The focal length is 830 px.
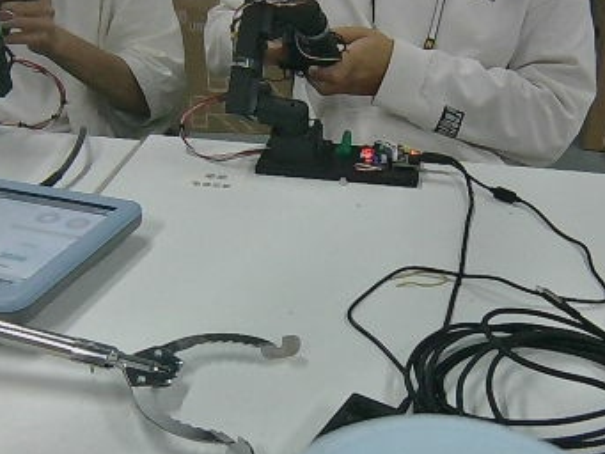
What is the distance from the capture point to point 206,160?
1041mm

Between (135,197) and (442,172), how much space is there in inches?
14.50

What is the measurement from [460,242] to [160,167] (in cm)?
38.2

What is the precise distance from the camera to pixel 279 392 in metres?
0.661

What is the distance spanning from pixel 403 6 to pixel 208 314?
0.700m

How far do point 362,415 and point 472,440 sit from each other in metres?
0.483

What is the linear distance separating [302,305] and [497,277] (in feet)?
0.660

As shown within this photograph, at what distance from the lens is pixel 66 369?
2.246 feet

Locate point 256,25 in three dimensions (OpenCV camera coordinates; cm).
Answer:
(-5.6, -24.8, 104.9)

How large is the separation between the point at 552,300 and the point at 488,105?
501mm

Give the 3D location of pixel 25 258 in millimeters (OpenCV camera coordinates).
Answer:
(-253, 29, 775)

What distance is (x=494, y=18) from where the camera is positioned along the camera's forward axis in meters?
1.242

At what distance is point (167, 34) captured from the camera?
4.692 ft

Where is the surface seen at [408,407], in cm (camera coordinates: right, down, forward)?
(8.3, 14.1, 63.6)

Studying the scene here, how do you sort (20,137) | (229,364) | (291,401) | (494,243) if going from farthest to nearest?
(20,137), (494,243), (229,364), (291,401)

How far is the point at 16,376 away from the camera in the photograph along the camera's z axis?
2.215 feet

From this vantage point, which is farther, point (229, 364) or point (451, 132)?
point (451, 132)

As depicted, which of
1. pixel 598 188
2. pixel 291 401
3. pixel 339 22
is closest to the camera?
pixel 291 401

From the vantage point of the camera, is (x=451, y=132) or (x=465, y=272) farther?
(x=451, y=132)

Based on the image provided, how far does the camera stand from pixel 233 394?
659 mm

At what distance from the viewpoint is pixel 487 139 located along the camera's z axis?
121.8 cm

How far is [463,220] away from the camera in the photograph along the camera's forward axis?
0.914m

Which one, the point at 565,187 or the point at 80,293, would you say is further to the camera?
the point at 565,187
